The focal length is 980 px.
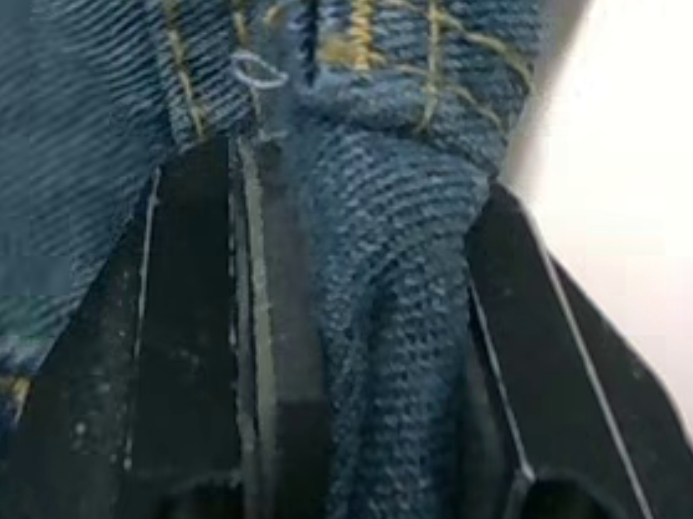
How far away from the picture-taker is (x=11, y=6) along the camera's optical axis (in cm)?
9.6

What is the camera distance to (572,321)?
0.226 ft

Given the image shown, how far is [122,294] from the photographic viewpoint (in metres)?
0.07

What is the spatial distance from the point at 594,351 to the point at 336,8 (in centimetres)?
3.3

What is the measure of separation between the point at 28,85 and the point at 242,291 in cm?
4.2

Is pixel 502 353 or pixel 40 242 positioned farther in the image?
pixel 40 242

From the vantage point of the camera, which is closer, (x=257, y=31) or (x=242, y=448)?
(x=242, y=448)

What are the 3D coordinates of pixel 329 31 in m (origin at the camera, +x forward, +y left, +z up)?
(0.078, 0.001, 0.018)

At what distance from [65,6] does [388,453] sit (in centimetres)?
5.7

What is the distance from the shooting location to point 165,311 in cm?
6.5

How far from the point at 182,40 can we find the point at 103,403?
43 millimetres

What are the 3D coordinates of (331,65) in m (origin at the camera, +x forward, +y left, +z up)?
(0.076, 0.001, 0.015)

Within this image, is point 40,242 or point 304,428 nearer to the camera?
point 304,428

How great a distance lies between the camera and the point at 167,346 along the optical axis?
6.3 cm

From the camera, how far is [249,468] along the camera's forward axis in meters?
0.06

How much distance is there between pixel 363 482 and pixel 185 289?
0.70 inches

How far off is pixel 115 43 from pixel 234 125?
0.054ft

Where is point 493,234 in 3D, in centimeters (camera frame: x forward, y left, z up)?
(7.2, -1.0, 0.2)

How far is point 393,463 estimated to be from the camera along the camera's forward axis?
68 mm

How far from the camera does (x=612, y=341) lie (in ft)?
0.23

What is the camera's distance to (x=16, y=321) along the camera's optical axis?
0.281ft
